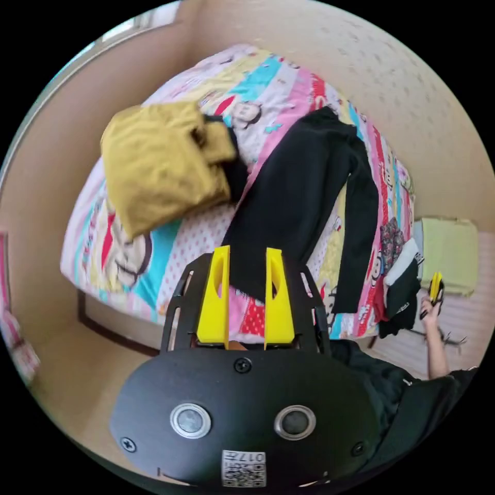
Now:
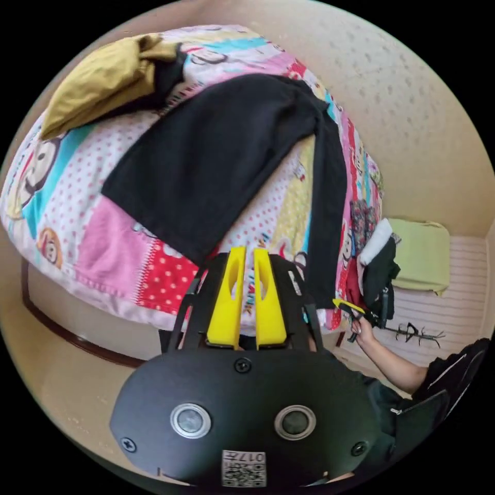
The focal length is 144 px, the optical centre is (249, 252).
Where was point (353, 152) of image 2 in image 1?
[383, 168]
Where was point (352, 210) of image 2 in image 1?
[382, 235]
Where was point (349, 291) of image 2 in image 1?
[376, 305]
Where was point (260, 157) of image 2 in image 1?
[309, 229]
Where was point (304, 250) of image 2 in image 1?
[338, 282]
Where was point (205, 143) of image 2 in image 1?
[272, 228]
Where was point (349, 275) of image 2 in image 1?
[377, 291]
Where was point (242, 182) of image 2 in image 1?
[298, 253]
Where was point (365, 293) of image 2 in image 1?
[387, 308]
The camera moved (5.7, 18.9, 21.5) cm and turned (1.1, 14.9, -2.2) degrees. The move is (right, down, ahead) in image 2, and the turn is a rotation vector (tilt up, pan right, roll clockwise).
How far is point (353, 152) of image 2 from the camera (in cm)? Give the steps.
Match in image 1: (383, 168)
Lens distortion: too large to triangulate
Depth by eye ≈ 91.5 cm
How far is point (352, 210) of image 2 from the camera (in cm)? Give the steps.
Match in image 1: (382, 235)
Lens distortion: too large to triangulate
Depth by eye ≈ 73.3 cm
